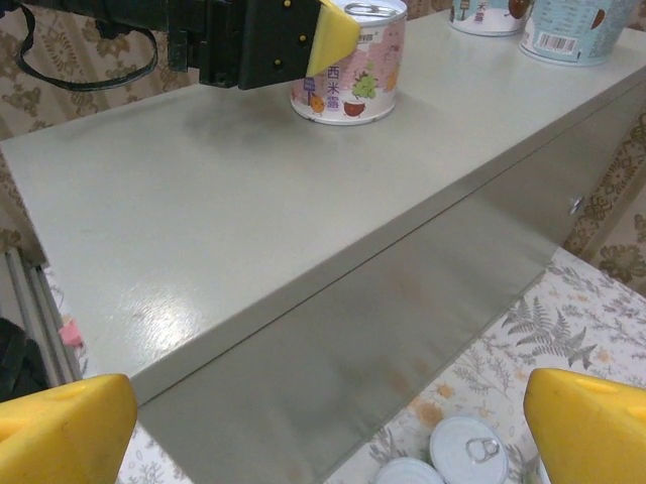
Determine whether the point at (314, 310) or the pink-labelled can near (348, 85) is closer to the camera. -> The point at (314, 310).
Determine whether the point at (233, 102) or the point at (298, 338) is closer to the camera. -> The point at (298, 338).
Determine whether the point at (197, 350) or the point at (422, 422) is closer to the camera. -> The point at (197, 350).
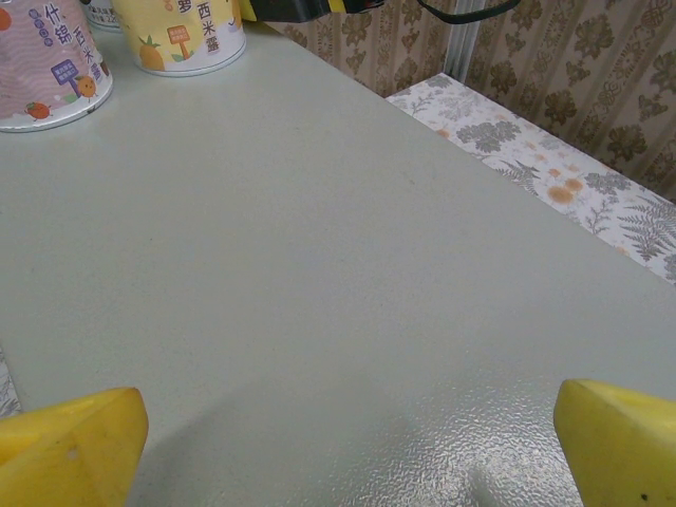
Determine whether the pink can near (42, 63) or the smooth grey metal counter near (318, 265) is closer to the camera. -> The smooth grey metal counter.
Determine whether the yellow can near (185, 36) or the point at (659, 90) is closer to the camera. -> The yellow can near (185, 36).
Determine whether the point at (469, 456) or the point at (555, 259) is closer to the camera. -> The point at (469, 456).
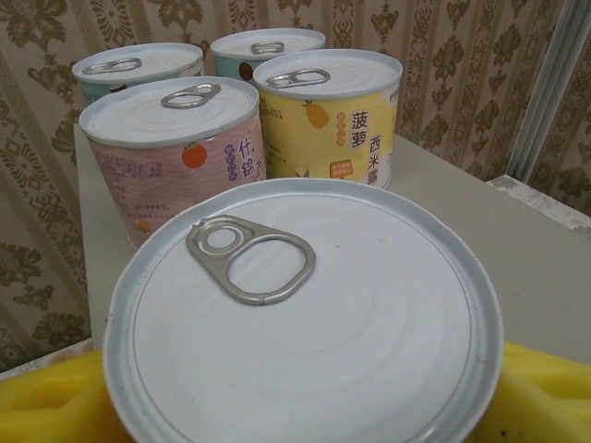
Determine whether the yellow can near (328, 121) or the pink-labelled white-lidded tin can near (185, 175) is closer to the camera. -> The pink-labelled white-lidded tin can.
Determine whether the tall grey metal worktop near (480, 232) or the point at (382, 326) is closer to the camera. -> The point at (382, 326).
